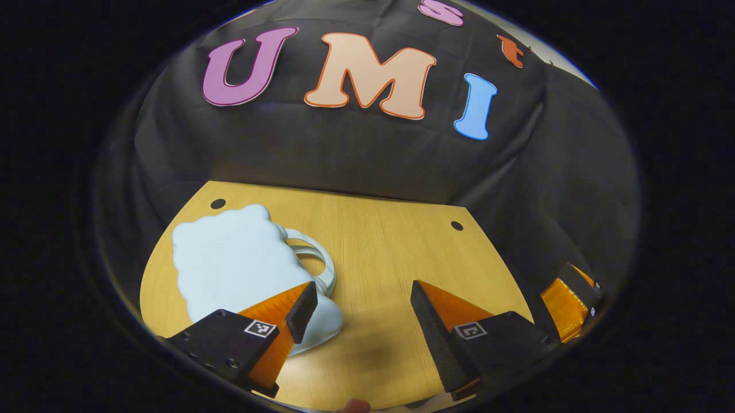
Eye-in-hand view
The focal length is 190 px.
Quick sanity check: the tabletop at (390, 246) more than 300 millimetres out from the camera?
yes
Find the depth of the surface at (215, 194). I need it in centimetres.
around 47.0 centimetres
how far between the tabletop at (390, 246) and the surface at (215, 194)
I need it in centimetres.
around 61.2 centimetres
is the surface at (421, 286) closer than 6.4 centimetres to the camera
no
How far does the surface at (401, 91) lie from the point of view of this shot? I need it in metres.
around 0.392 metres
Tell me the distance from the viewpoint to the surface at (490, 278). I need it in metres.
around 0.438 metres
